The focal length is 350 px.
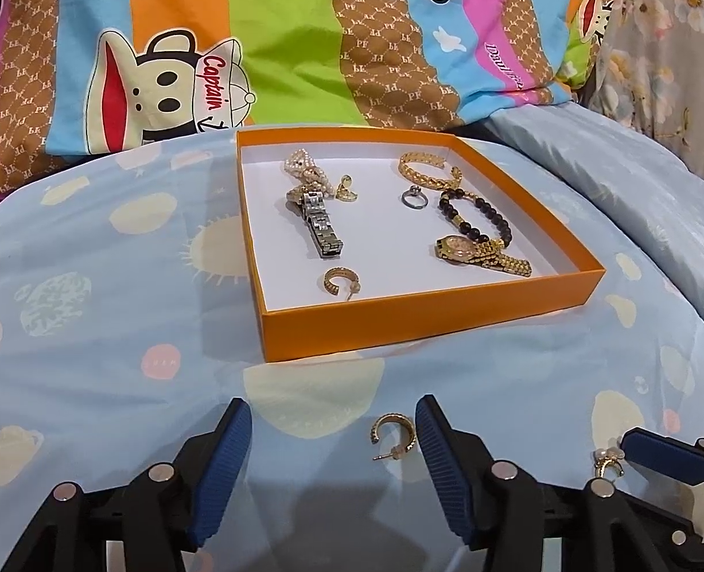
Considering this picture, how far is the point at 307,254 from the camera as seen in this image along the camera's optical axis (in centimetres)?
19.8

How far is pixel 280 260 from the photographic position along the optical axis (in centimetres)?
19.1

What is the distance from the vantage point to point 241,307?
16.4 cm

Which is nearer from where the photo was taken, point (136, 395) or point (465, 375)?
point (136, 395)

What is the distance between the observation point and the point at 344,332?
0.461 ft

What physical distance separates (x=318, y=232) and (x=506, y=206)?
0.539 ft

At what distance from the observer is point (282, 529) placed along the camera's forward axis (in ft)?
0.315

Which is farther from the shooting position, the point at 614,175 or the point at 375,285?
the point at 614,175

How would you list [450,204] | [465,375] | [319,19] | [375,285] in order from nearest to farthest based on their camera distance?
1. [465,375]
2. [375,285]
3. [450,204]
4. [319,19]

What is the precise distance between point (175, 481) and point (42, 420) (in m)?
0.099

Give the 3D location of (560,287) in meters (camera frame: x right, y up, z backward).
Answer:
(0.117, 0.001, -0.174)

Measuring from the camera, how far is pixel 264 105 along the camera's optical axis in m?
0.398

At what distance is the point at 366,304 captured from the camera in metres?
0.133

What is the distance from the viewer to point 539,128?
42.2 cm

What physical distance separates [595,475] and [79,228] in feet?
1.112

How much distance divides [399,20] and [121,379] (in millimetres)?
571

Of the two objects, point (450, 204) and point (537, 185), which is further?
point (537, 185)

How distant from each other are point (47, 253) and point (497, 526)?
0.271 m

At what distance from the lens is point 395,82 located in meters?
0.417

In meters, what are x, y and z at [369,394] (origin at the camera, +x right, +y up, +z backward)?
(0.007, -0.043, -0.138)

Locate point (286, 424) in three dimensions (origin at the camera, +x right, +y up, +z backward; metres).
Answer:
(-0.024, -0.052, -0.124)

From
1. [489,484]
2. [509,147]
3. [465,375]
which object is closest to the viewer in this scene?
[489,484]

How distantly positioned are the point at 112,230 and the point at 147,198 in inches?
1.64
